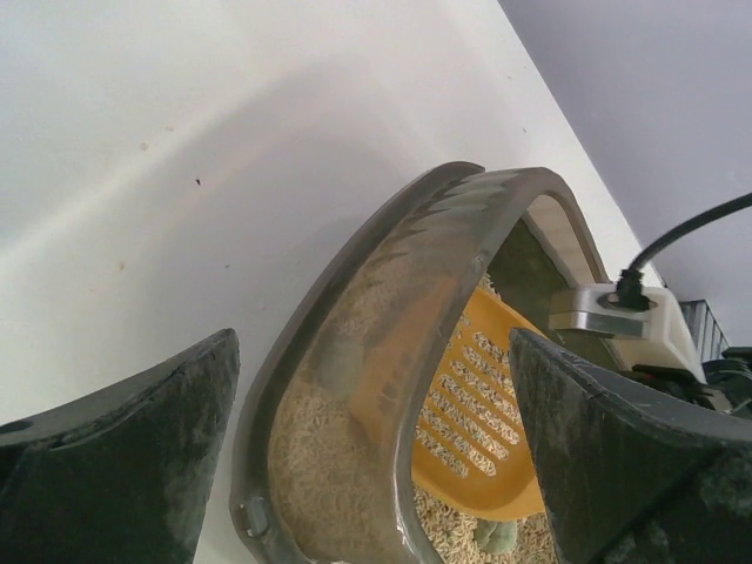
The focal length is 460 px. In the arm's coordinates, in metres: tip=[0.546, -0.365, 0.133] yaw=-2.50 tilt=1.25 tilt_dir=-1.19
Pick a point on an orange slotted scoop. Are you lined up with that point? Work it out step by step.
Orange slotted scoop: at (476, 411)
Where the gripper would land if it went straight down: (312, 353)
Offset right in the picture ~ 0.115 m
Offset up in the picture ~ -0.022 m
Picture right, in the arm's axes = (cos(yaw), sin(yaw)) = (cos(-2.50), sin(-2.50)) = (-0.801, -0.598)
Picture up, in the arm's axes = (-sin(yaw), cos(yaw)) = (0.598, -0.801)
Move = offset right * picture right + offset up * picture up = 0.115 * (-0.801, -0.598) + (-0.022) * (0.598, -0.801) = (-0.105, -0.051) m
Target = tip + move = (0.546, -0.365) + (-0.105, -0.051) = (0.441, -0.416) m
Length of the move = sqrt((-0.105)**2 + (-0.051)**2) = 0.117 m
Lined up (within 0.02 m)? 0.117 >= 0.02, so no
